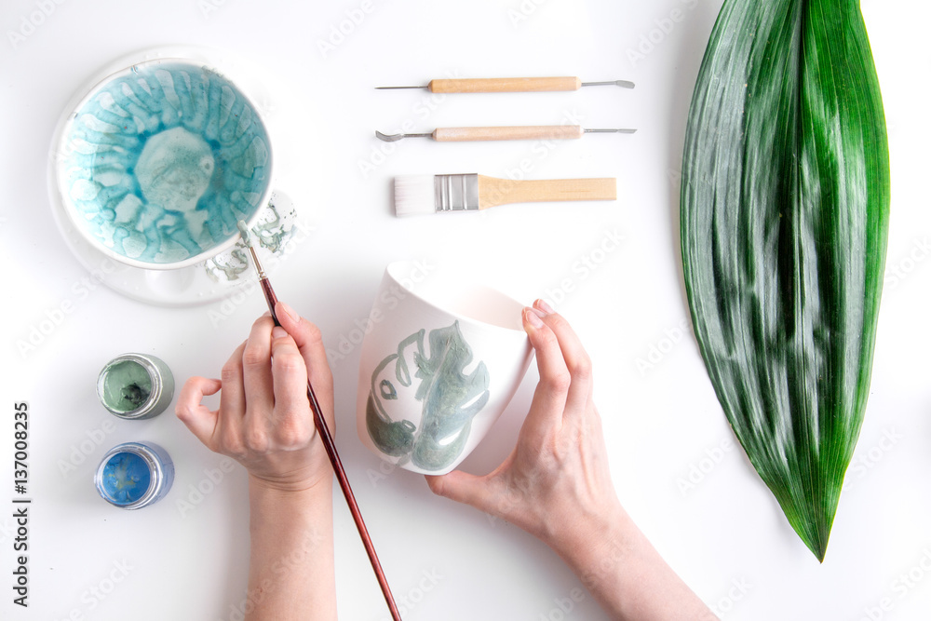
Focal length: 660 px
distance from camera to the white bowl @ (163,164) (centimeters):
42.5
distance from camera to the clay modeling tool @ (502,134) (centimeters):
44.9
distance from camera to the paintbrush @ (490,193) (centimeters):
44.6
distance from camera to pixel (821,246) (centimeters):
44.6
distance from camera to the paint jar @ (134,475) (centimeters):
43.2
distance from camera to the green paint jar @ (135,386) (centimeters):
43.6
